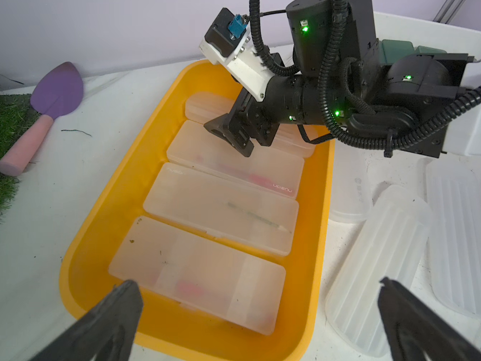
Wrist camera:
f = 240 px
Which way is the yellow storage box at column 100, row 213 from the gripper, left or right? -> For the yellow storage box at column 100, row 213, it's left.
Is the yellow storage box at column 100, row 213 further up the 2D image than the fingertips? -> Yes.
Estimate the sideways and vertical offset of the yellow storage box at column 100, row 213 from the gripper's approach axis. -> Shift 17.6 cm left and 8.0 cm down.
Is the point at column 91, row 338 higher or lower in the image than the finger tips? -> The point at column 91, row 338 is lower in the image.
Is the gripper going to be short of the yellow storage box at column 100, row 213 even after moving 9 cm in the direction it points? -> Yes
